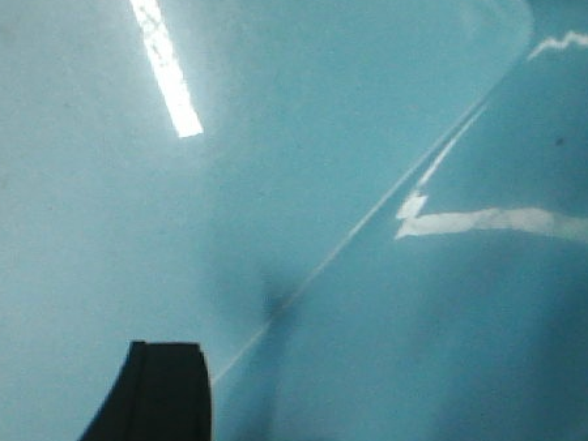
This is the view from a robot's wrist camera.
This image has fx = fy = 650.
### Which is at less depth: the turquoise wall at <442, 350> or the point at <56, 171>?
The turquoise wall at <442, 350>

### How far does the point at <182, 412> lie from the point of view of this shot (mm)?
About 85 mm

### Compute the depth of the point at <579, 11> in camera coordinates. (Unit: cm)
About 12.2 cm

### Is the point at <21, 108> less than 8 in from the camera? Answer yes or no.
Yes

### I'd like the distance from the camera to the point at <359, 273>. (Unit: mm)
About 140 mm

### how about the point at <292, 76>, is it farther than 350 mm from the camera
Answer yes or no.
No

